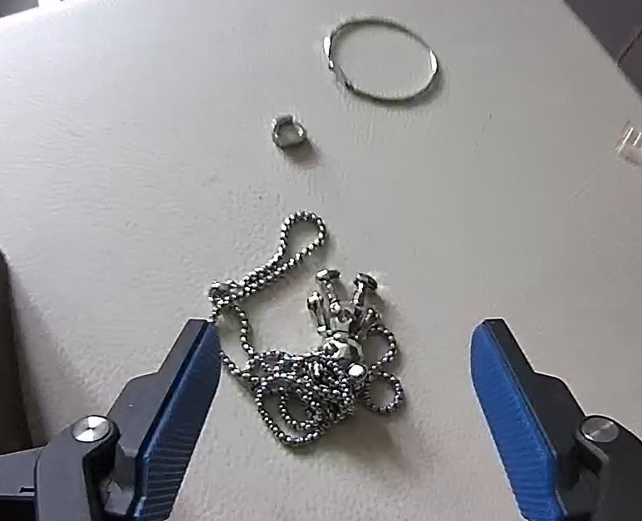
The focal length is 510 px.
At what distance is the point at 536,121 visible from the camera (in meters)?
0.215

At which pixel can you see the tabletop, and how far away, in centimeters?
[139, 117], 18.5 centimeters

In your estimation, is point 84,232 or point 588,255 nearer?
point 84,232

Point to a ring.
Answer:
[288,131]

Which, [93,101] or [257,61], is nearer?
[93,101]

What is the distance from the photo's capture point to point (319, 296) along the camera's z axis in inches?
6.65

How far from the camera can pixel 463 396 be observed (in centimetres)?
16.4

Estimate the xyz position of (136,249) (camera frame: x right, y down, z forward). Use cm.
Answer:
(-6.2, -0.3, 16.6)

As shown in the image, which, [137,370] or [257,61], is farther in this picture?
[257,61]

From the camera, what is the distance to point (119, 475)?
72mm

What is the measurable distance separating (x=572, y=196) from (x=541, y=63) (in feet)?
0.258

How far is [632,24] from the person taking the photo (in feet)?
1.710

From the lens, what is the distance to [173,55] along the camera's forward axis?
198 mm

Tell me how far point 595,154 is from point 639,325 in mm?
84

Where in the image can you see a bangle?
[381,59]

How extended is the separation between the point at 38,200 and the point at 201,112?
72mm

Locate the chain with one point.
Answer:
(300, 393)

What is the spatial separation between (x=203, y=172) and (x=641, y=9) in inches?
24.29

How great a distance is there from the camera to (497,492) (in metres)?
0.152

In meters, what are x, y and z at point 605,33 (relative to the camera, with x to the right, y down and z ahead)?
(0.388, -0.298, 0.566)

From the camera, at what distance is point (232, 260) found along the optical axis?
0.559ft
